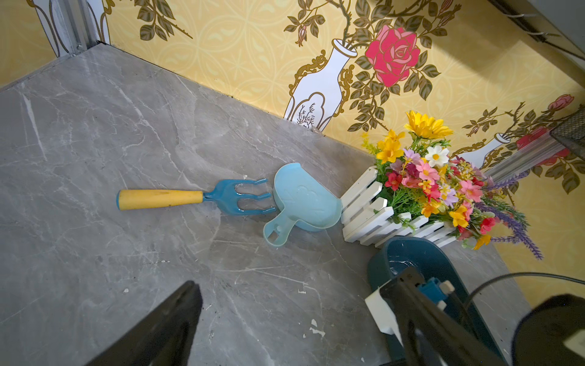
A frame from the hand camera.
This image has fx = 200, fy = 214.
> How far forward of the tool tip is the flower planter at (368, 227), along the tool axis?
212 mm.
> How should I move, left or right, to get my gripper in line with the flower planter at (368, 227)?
Right.
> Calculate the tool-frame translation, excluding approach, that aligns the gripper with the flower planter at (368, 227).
Right: 127 mm, then down: 140 mm.
